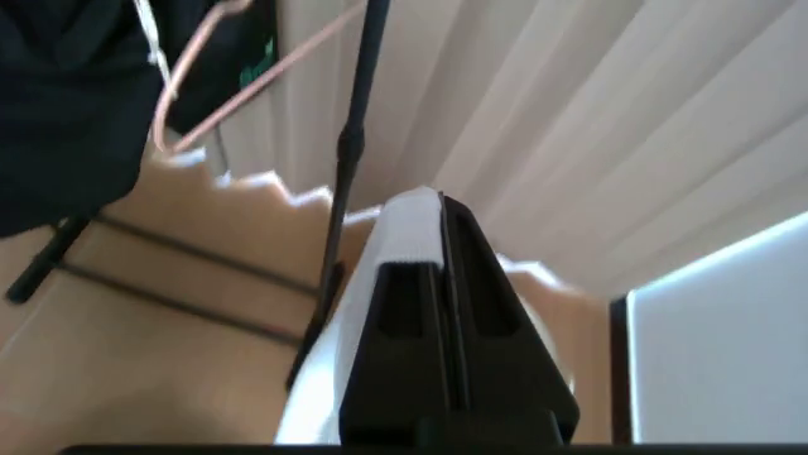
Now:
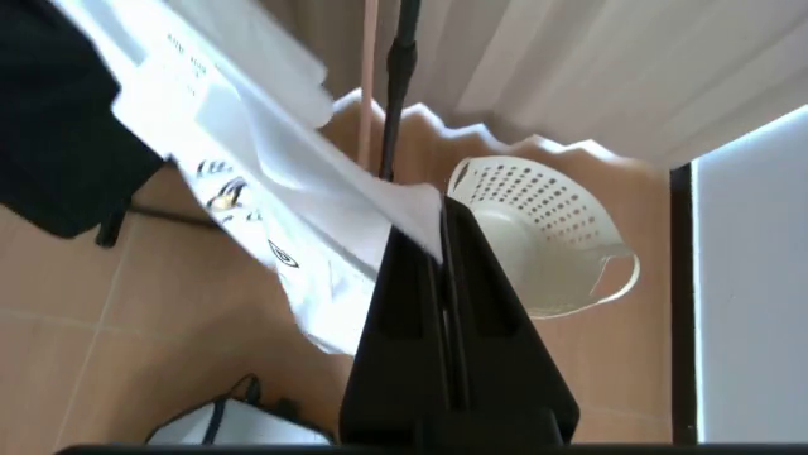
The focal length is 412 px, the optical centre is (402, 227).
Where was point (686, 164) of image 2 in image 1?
[623, 297]
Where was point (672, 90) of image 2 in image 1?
[606, 225]
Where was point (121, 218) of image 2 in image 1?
[45, 274]
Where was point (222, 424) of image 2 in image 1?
out of view
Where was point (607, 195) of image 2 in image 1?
[551, 318]
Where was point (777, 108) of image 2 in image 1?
[695, 253]
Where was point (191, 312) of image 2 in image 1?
[90, 390]
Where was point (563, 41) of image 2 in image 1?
[511, 167]
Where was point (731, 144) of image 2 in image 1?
[661, 283]
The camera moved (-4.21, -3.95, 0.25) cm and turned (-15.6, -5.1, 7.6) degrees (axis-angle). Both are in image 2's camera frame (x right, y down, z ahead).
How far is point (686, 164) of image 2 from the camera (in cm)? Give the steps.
Match in image 1: (623, 297)
Lens distortion: small
Corrected for the turn = (623, 297) rotated by (15.6, 5.1, -7.6) degrees = (673, 151)
Parallax in x = 673 - 686 = -13 px
Pixels from centre = 673 - 402 = 271 px
Depth = (focal length * move right - pixels from centre * move ahead) / parallax = (412 * (-4.21) - 271 * 0.25) / (-13) = (-1734.52 - 67.75) / (-13) = -1802.27 / (-13) = 138.6 cm
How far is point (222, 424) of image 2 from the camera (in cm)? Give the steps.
Match in image 1: out of view, so can't triangulate
Depth ~ 86.4 cm
